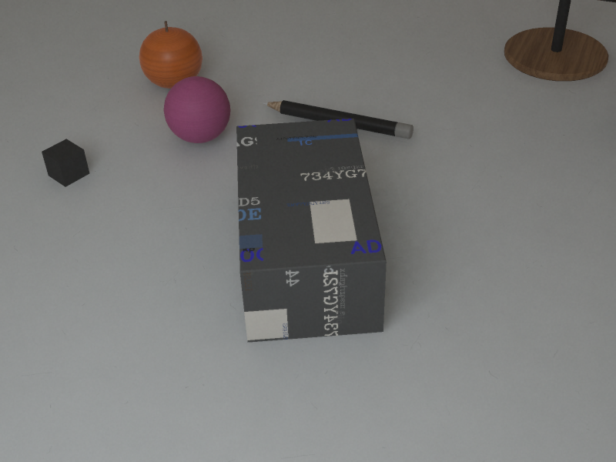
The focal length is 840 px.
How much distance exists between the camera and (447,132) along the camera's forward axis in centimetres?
74.5

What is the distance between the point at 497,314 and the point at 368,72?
0.342 m

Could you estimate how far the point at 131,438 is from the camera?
50.2 centimetres

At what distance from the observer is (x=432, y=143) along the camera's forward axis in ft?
2.401

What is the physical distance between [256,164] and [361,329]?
0.468 ft

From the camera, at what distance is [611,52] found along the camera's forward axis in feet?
2.777

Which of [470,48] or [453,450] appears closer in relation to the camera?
[453,450]

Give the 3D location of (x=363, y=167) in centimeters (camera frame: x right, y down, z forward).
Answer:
(4.0, -4.5, 59.6)

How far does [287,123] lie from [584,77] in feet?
1.089

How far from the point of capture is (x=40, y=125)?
30.36 inches

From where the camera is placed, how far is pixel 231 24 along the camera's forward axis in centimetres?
91.9

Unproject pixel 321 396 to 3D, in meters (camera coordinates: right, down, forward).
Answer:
(0.008, 0.103, 0.523)

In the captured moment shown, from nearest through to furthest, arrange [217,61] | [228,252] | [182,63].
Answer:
[228,252] < [182,63] < [217,61]

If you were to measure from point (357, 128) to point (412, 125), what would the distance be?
0.162 ft

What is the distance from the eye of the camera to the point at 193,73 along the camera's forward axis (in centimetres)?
79.7

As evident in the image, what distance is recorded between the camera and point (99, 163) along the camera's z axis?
722 mm

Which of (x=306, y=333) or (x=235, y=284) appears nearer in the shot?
(x=306, y=333)
